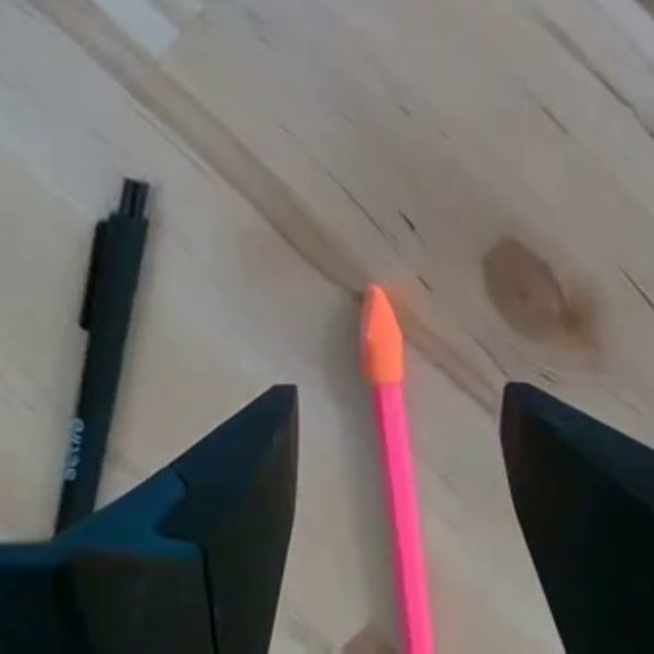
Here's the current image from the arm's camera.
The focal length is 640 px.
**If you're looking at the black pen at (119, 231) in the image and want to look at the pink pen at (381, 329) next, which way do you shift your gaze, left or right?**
right

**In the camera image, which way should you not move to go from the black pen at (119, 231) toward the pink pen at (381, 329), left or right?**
left

